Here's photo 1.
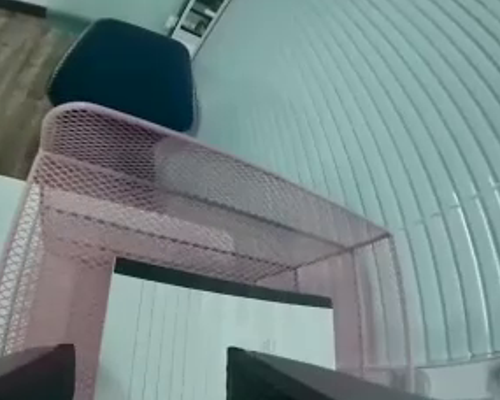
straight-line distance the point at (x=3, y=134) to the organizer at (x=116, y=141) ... 1.623 m
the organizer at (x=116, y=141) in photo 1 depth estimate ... 0.130 m
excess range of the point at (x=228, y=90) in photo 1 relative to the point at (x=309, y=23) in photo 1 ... 0.213 m
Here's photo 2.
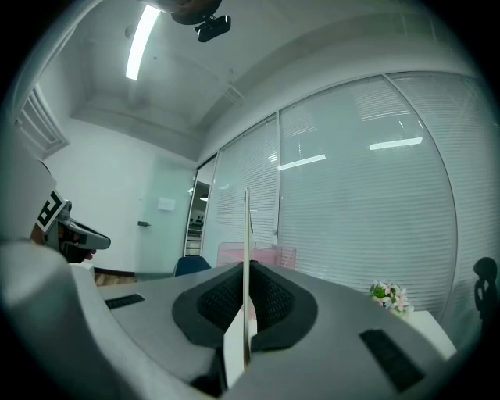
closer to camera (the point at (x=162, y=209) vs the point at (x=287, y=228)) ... The point at (x=287, y=228)
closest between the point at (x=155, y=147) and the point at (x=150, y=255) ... The point at (x=150, y=255)
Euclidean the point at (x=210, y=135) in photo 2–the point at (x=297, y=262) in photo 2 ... 3.086 m
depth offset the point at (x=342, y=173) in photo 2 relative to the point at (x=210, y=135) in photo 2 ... -2.025 m
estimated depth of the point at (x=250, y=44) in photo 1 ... 0.707 m
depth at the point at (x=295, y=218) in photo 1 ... 0.232 m
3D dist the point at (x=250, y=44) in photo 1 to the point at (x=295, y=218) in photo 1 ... 0.652 m
